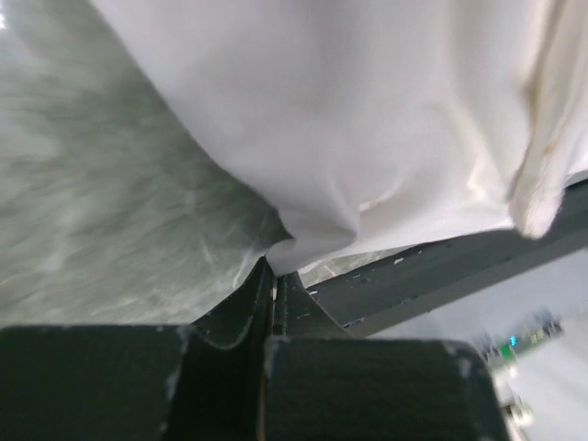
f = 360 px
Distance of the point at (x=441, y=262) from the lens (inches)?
8.9 inches.
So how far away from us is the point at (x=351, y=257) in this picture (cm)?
18.6 centimetres.
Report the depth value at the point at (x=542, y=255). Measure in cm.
27.9 centimetres.
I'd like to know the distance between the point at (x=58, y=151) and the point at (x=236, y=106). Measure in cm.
4.6 centimetres.
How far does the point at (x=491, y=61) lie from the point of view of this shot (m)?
0.100 metres.
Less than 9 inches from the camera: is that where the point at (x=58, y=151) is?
Yes.
